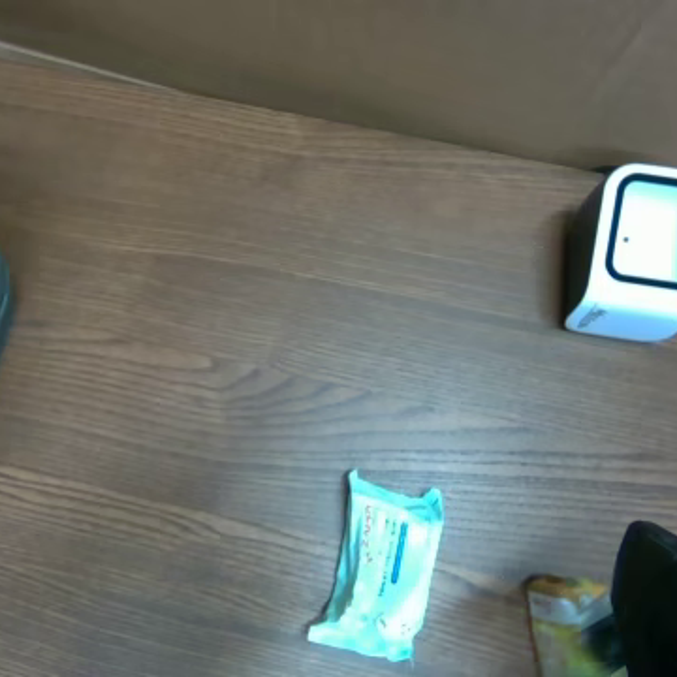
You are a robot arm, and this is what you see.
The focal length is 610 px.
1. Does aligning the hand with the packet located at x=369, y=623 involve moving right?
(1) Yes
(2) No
1
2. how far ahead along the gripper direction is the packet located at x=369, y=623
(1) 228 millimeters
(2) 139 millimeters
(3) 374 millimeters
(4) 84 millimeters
1
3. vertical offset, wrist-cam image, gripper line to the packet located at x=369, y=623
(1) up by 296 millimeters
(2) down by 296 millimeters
2
